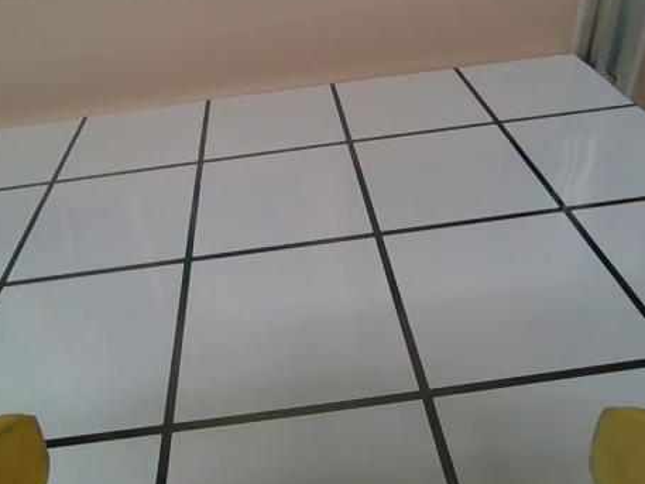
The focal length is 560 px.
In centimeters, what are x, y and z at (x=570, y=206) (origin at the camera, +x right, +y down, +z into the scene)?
(13.2, -1.9, 29.8)

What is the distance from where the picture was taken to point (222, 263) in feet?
0.94

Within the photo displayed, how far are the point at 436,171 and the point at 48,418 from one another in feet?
0.79

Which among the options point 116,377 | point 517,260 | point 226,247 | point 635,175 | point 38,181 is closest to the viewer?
point 116,377

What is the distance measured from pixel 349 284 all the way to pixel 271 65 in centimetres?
26.9

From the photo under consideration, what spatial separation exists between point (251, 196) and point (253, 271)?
0.07 metres

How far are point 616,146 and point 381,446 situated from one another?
0.815 feet

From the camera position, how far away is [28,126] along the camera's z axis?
437 millimetres

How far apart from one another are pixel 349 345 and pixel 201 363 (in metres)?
0.06

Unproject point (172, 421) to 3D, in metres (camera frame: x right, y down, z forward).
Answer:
(-0.058, 0.070, 0.215)

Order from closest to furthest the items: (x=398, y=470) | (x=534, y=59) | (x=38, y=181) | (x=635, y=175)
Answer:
(x=398, y=470) → (x=635, y=175) → (x=38, y=181) → (x=534, y=59)

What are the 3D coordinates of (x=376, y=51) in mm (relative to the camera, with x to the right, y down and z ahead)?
(45, -162, 472)

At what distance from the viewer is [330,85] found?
44.6 cm

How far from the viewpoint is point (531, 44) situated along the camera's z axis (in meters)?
0.48

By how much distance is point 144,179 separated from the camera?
0.36m

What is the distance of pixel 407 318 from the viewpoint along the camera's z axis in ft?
0.81

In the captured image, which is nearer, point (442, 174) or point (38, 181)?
point (442, 174)

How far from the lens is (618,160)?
1.078 feet

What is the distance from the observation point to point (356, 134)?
1.241 feet

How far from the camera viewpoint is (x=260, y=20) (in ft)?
1.47

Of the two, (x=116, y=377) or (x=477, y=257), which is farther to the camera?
(x=477, y=257)

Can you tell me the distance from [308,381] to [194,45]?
331 millimetres

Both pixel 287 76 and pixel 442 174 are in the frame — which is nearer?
pixel 442 174
